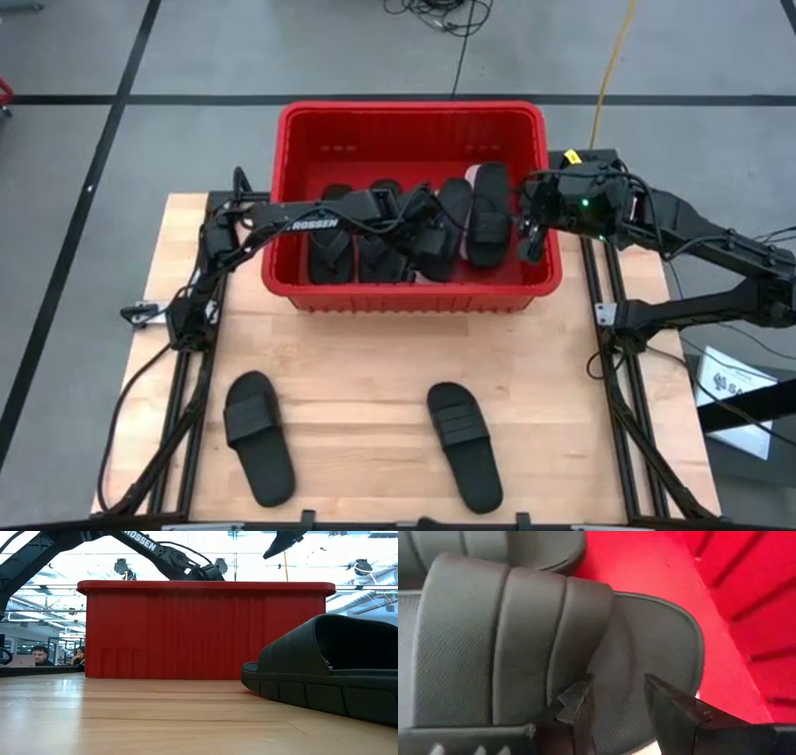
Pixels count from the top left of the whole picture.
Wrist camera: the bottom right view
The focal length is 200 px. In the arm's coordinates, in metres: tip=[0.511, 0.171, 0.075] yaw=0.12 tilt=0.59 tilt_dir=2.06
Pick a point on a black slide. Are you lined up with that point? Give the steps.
Black slide: at (510, 649)
Going straight down, the gripper lands at: (617, 680)
Offset right in the image ≈ -0.038 m
Offset up in the image ≈ 0.012 m
Image right, in the arm's axes = (cos(yaw), sin(yaw)) = (cos(0.12), sin(0.12)) = (0.993, 0.120)
Image up, in the arm's axes = (-sin(yaw), cos(yaw)) = (-0.120, 0.993)
Move = offset right × image right + offset up × image up = -0.038 × (0.993, 0.120) + 0.012 × (-0.120, 0.993) = (-0.039, 0.007) m
Target = tip + move = (0.511, 0.171) + (-0.039, 0.007) = (0.472, 0.178) m
Length of the move = √((-0.039)² + 0.007²) = 0.040 m
Lined up (within 0.02 m)? 0.040 ≥ 0.02, so no
